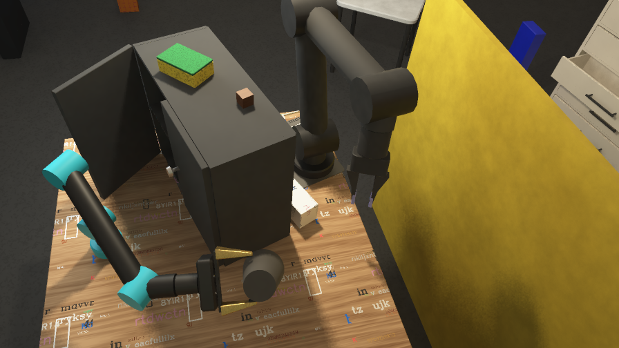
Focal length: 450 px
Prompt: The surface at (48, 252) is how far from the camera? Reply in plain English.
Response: 1.814 metres or so.

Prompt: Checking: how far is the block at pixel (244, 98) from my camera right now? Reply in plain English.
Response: Maybe 0.948 metres.

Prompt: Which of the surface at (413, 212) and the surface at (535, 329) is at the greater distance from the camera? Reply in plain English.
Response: The surface at (413, 212), I'd say.

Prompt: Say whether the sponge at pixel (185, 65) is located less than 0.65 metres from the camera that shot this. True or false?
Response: false

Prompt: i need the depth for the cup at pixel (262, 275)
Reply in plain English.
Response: 0.839 metres or so.

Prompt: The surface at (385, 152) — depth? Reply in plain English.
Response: Roughly 1.009 metres from the viewpoint.

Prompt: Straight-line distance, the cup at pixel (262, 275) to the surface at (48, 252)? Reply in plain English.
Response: Estimated: 1.381 metres.

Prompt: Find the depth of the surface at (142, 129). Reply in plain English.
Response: About 1.251 metres.

